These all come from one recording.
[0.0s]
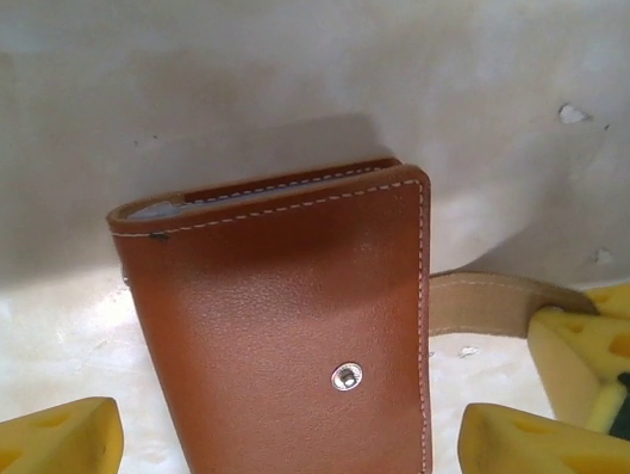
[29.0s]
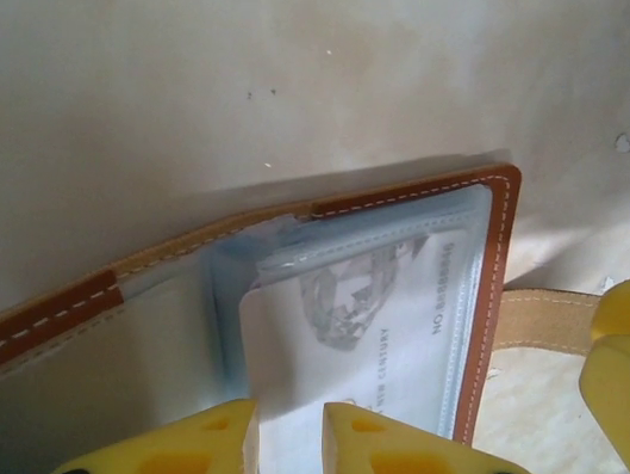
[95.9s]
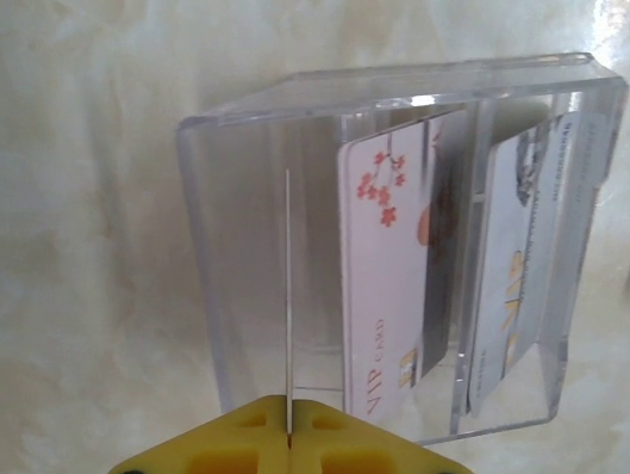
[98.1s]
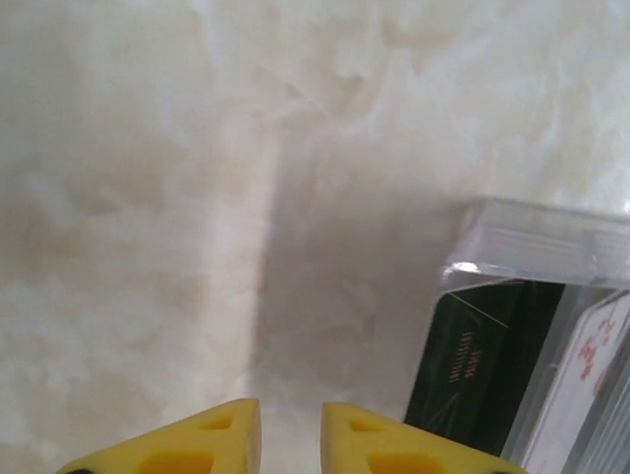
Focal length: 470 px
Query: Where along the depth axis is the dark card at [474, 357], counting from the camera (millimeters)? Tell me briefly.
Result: 119 mm from the camera.
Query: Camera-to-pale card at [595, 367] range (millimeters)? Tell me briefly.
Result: That's 129 mm.
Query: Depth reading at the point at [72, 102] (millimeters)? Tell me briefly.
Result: 165 mm from the camera.
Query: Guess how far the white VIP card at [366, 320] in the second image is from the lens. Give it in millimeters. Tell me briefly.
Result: Roughly 100 mm from the viewpoint.
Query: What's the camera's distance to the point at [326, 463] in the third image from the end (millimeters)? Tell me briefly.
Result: I'd say 86 mm.
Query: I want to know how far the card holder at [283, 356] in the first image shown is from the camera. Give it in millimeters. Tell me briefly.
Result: Roughly 117 mm from the viewpoint.
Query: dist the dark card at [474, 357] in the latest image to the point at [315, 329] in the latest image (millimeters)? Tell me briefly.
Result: My estimate is 77 mm.
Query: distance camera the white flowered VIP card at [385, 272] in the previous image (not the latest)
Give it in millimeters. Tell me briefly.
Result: It's about 124 mm away.
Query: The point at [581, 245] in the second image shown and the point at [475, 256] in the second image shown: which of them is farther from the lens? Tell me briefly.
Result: Farther: the point at [581, 245] in the second image shown
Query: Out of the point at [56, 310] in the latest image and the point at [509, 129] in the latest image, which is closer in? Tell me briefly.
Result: The point at [509, 129] in the latest image is nearer.
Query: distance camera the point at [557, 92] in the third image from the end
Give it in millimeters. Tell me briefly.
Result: 124 mm.
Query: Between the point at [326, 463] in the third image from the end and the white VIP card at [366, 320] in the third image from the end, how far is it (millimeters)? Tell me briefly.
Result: Around 29 mm, point to point.
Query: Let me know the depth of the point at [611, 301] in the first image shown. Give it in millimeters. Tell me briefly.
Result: 134 mm or so.
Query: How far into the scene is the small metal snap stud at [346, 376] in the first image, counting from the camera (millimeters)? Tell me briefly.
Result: 125 mm, roughly.
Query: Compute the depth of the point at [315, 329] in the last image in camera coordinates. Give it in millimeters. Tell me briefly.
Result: Its depth is about 184 mm.
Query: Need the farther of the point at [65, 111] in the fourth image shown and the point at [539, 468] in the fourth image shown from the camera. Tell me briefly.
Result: It's the point at [65, 111] in the fourth image shown.
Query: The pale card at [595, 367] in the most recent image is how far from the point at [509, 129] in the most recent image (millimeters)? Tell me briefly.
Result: Straight line: 75 mm.
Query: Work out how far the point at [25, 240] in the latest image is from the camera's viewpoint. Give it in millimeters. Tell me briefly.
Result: 186 mm or so.
